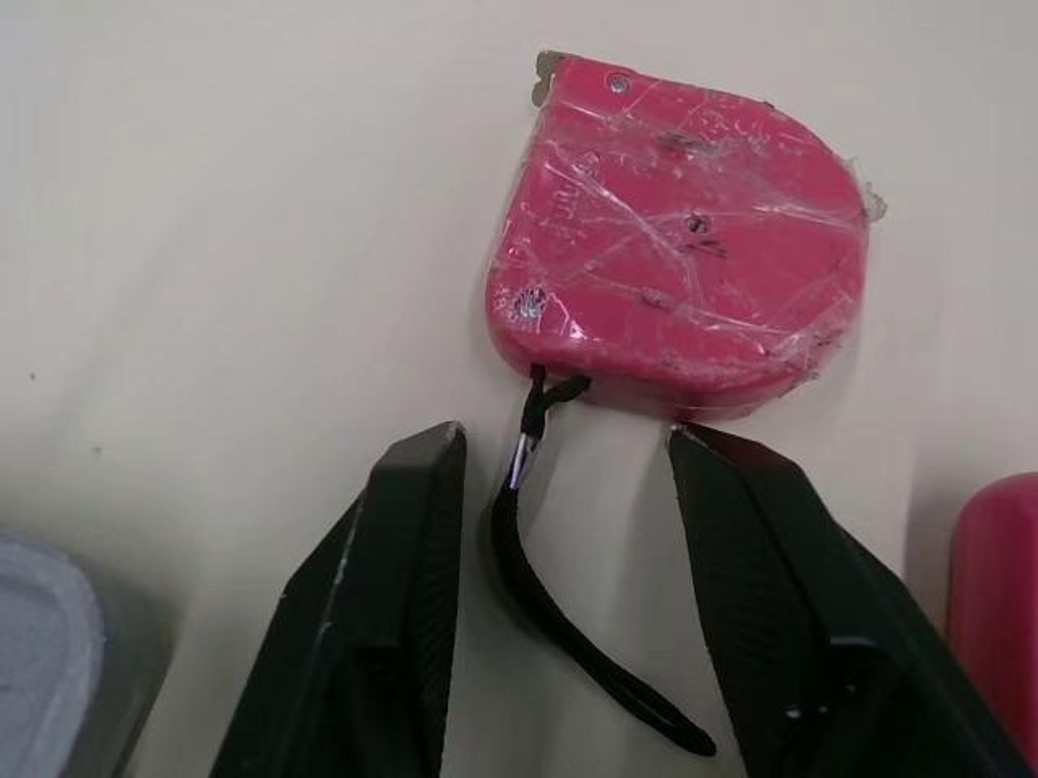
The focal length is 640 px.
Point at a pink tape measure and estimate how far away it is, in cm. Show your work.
Position in the image: (680, 268)
Endpoints: (509, 205), (860, 301)
Size in the image = sqrt((860 - 509)^2 + (301 - 205)^2) = 364 px
True size ≈ 5.9 cm
Distance from the camera = focal length * true size / size in the image = 640 * 5.9 / 364 = 10.4 cm
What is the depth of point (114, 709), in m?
0.079
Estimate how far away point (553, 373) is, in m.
0.101
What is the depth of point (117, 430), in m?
0.105
